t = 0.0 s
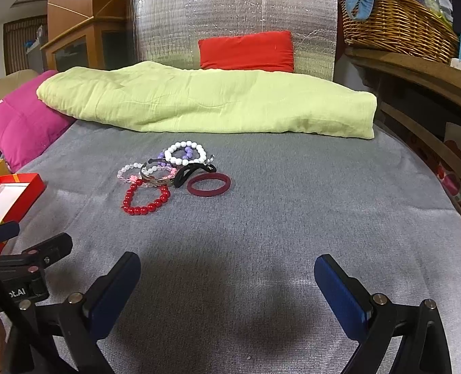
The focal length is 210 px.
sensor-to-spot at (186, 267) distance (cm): 17.2
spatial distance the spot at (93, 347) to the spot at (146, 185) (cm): 24.3
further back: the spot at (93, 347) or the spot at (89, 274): spot at (89, 274)
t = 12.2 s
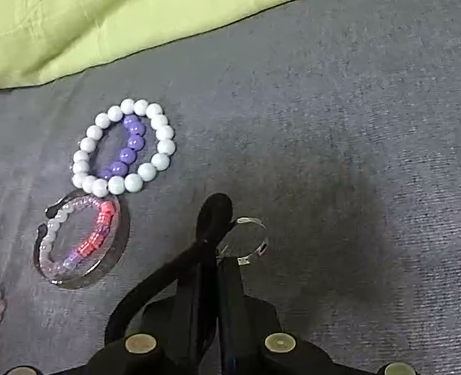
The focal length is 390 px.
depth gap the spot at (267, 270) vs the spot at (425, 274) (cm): 2.6
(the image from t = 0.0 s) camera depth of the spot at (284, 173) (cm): 28.4
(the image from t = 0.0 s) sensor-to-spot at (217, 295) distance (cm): 15.1
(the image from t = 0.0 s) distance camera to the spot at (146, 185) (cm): 26.4
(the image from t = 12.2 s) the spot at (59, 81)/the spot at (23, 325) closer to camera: spot at (23, 325)
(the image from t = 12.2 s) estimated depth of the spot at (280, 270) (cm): 15.1
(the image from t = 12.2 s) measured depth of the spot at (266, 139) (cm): 18.9
